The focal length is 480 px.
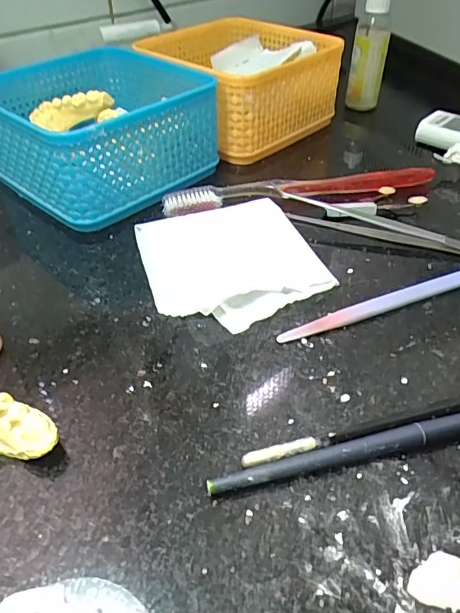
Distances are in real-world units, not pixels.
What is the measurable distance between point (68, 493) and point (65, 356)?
0.069 meters

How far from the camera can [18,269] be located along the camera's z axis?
0.276 meters

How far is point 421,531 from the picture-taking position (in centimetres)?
16.7

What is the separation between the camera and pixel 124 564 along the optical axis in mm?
161

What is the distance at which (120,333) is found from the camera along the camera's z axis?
0.239m

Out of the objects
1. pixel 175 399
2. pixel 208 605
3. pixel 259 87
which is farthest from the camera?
pixel 259 87

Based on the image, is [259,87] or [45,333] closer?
[45,333]

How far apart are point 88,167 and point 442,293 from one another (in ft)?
0.681

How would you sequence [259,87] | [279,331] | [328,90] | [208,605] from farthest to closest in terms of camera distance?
[328,90] → [259,87] → [279,331] → [208,605]

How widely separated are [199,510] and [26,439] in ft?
0.228

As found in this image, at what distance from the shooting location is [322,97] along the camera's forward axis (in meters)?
0.391

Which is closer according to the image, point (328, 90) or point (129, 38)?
point (328, 90)

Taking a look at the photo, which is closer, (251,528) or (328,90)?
(251,528)

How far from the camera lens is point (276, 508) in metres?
0.174

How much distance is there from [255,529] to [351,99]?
44.3 centimetres

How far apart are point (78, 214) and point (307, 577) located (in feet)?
0.755

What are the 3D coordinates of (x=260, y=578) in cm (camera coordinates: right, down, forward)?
(1.0, 8.8, 15.7)

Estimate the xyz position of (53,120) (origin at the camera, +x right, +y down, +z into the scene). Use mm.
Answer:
(-132, -139, 361)

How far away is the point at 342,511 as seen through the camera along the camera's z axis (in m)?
0.172

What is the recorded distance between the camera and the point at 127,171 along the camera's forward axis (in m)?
0.297

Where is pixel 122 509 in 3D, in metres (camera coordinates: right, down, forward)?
(-0.039, 0.073, 0.174)

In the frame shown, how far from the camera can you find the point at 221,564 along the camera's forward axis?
16.0 centimetres
